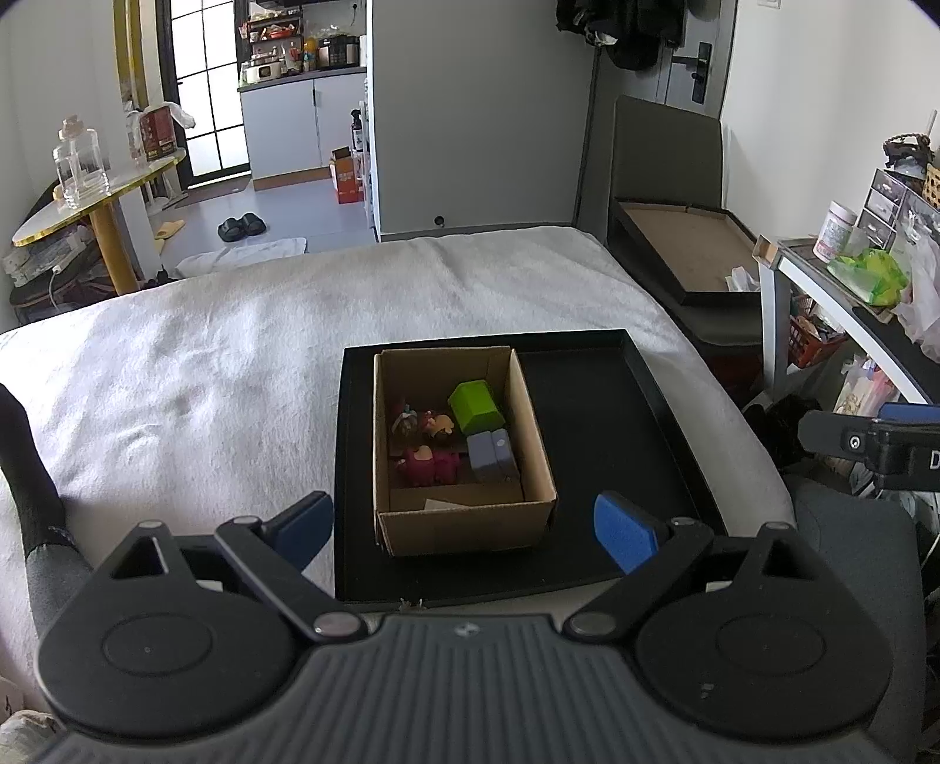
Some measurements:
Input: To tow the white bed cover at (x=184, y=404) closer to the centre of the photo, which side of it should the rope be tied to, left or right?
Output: right
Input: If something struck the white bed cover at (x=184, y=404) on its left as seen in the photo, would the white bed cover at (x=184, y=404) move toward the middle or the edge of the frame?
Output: the middle
